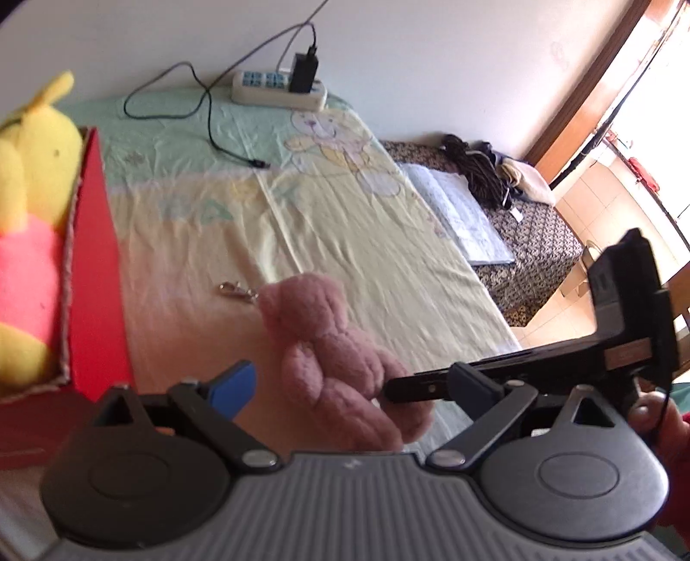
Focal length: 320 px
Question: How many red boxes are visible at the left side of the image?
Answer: One red box.

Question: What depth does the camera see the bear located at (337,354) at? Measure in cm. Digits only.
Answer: 19.2

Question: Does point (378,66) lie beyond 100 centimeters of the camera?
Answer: No

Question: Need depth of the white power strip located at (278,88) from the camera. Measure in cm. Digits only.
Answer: 45.5

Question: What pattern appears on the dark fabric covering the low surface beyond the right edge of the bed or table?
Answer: It bears a dense black-and-white ornamental pattern.

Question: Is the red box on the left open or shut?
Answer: Open.

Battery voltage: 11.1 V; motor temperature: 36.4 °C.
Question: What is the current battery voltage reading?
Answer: 11.1 V.

